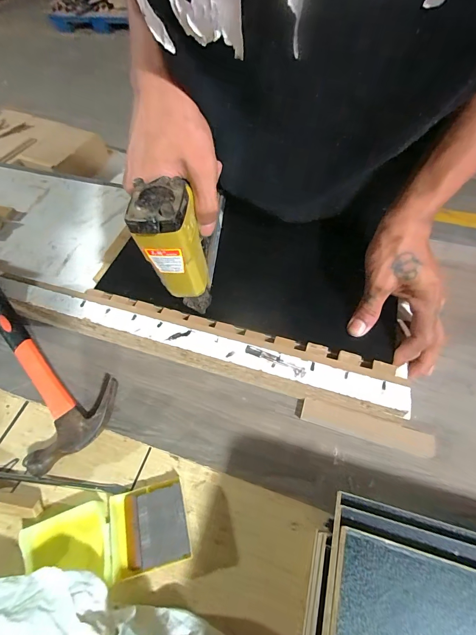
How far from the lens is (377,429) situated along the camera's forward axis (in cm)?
30.7

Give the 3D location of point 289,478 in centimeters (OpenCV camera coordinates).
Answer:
(4.7, 14.9, 29.3)

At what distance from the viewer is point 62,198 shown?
0.510 m

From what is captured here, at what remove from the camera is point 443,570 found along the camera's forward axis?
0.532 meters

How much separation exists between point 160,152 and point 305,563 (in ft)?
1.130

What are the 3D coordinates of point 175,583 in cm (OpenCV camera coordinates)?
(-5.1, 21.7, 26.0)

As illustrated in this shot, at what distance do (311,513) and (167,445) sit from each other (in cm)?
14.5

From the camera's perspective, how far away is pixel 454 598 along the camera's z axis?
19.75 inches

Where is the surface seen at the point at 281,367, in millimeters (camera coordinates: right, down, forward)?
(42, 47, 302)

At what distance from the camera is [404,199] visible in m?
0.298

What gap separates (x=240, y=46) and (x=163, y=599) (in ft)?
1.328

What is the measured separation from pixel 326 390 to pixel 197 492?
0.152 m

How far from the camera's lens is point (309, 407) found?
318mm

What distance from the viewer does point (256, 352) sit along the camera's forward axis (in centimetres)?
31.1

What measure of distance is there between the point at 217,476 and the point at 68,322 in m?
0.234

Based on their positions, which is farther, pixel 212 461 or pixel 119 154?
pixel 119 154

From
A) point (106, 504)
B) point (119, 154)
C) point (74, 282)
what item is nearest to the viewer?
point (106, 504)

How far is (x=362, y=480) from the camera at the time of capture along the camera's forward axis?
0.942 ft

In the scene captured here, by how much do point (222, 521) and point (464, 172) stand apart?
1.223 ft

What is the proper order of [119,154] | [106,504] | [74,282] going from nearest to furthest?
[106,504]
[74,282]
[119,154]

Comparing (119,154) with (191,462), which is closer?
(191,462)

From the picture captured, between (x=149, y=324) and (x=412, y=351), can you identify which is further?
(x=149, y=324)

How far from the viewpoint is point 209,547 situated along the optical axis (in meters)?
0.271
